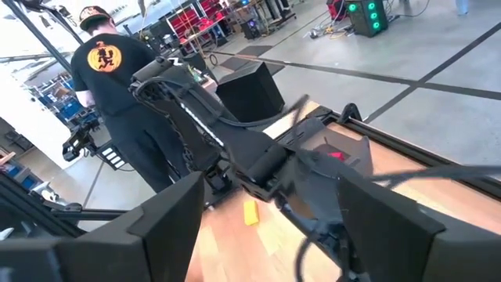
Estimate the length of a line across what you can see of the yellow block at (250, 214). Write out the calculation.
True size ≈ 6.0 cm
Endpoints: (250, 200), (251, 225)
Size in the image = sqrt((251 - 250)^2 + (225 - 200)^2) = 25 px
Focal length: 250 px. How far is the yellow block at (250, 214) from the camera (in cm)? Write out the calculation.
Depth = focal length * true size / size in the image = 250 * 6.0 / 25 = 60.0 cm
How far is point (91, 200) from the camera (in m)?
3.080
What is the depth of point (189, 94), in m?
0.364
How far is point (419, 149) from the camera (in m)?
0.475
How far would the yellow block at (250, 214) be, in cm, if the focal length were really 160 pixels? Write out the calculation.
Depth = focal length * true size / size in the image = 160 * 6.0 / 25 = 38.4 cm
